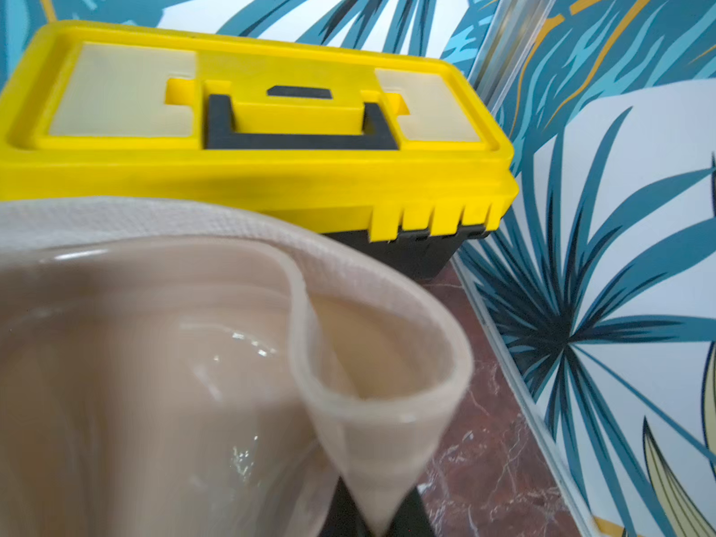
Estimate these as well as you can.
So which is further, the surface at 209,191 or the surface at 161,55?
the surface at 161,55
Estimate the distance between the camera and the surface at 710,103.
approx. 190 millimeters
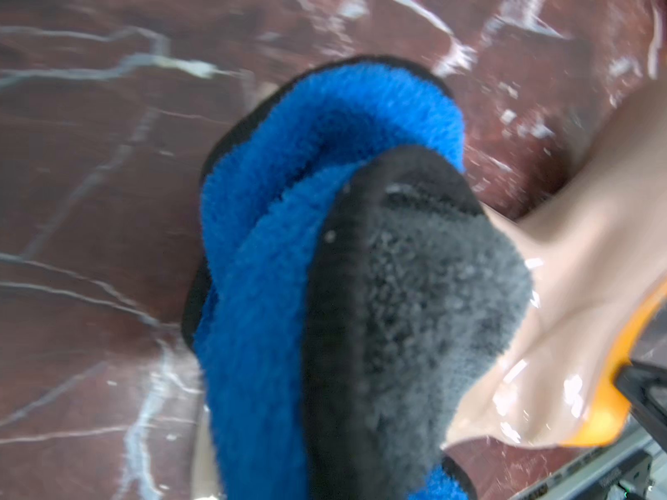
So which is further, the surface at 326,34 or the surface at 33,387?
the surface at 326,34
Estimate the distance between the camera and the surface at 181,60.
approx. 108 millimeters
